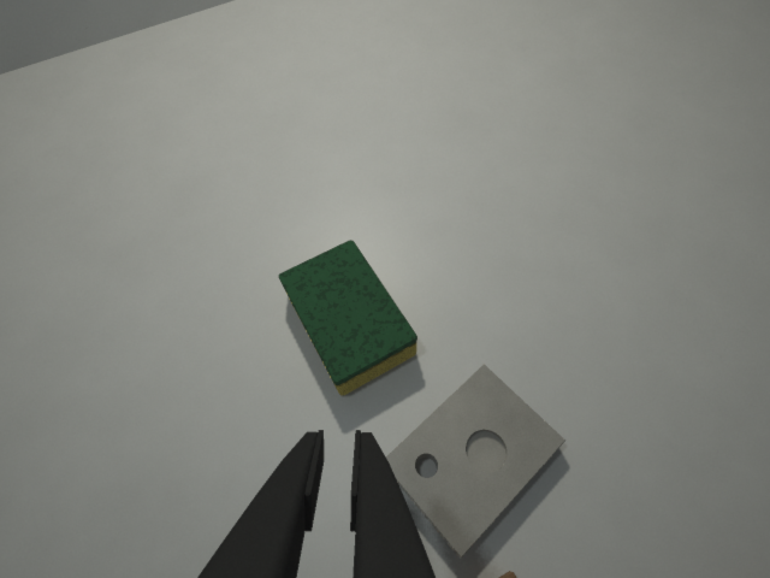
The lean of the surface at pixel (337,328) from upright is 90 degrees.
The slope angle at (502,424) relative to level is 0 degrees.
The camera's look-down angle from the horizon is 60 degrees.
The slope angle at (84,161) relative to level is 0 degrees.
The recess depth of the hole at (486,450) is 0.5 centimeters.
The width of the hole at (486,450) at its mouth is 2.5 centimeters.
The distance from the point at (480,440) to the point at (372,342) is 9.4 centimeters.
